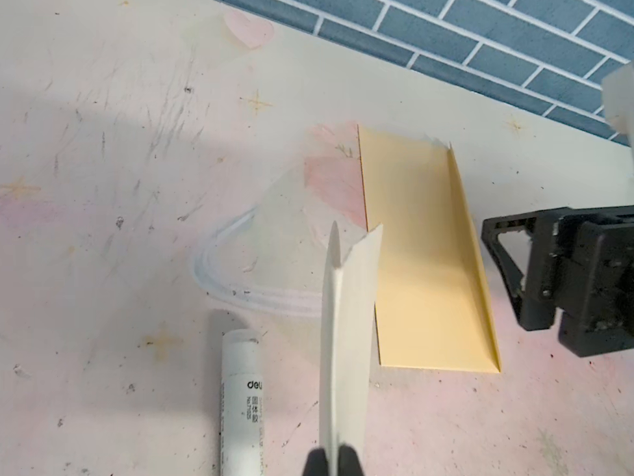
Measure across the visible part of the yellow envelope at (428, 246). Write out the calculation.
Real span ≈ 21.7 cm
Edge pixels: (418, 140), (440, 369)
Span in pixels = √((440 - 418)² + (369 - 140)²) = 230 px
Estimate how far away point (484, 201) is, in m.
0.455
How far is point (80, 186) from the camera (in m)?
0.308
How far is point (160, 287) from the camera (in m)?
0.295
